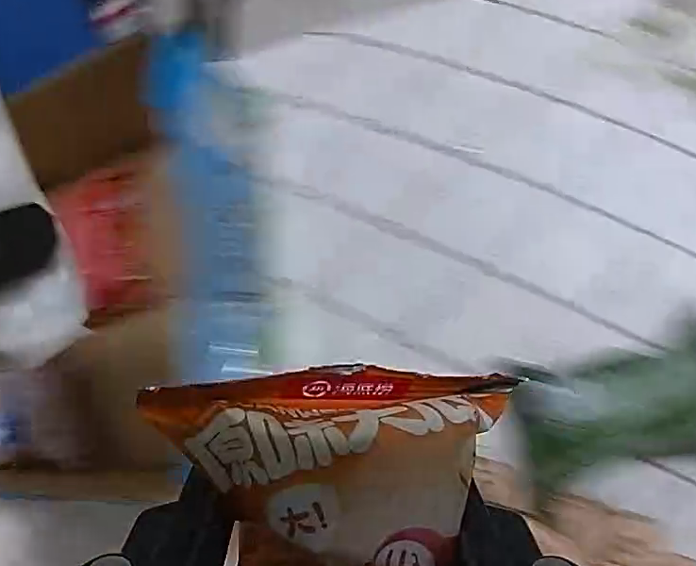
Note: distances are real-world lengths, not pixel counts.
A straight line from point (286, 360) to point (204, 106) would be 157mm long.
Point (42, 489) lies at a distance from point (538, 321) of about 311mm.
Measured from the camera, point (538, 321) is 302mm away.
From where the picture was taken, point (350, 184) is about 351mm away.
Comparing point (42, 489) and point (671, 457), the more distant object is point (42, 489).
